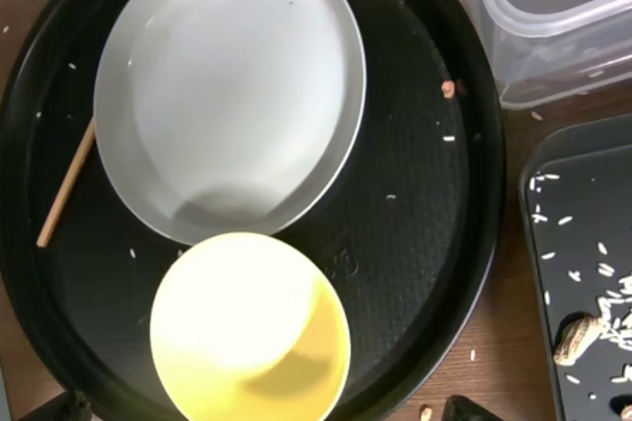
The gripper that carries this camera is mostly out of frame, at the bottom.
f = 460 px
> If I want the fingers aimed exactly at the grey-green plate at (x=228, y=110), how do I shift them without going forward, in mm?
24 mm to the left and 28 mm up.
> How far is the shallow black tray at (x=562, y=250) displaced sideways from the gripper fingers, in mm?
154 mm to the right.
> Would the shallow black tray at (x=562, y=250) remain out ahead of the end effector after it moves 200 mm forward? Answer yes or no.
No.
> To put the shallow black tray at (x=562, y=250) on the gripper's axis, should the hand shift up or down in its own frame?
Down.
